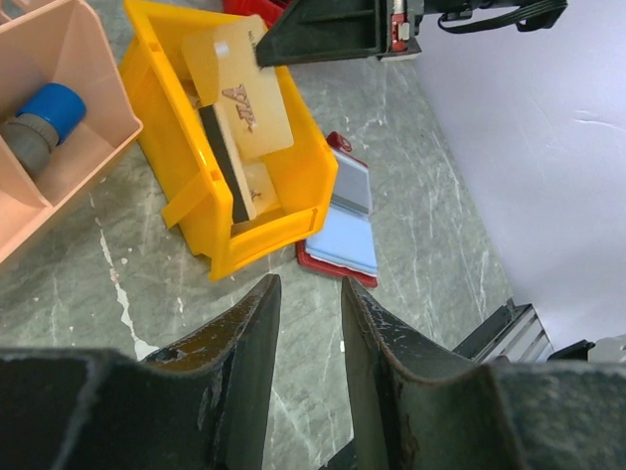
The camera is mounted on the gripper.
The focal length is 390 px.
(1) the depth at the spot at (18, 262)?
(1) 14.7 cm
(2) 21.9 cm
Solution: (2) 21.9 cm
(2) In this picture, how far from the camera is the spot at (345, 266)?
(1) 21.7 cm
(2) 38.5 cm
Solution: (2) 38.5 cm
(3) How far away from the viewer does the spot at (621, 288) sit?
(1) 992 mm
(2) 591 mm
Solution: (2) 591 mm
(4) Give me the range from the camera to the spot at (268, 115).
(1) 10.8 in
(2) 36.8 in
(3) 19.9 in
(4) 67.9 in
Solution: (1) 10.8 in
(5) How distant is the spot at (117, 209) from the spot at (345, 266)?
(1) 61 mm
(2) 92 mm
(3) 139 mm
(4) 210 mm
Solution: (4) 210 mm
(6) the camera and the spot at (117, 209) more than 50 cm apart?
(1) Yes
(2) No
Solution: (2) No
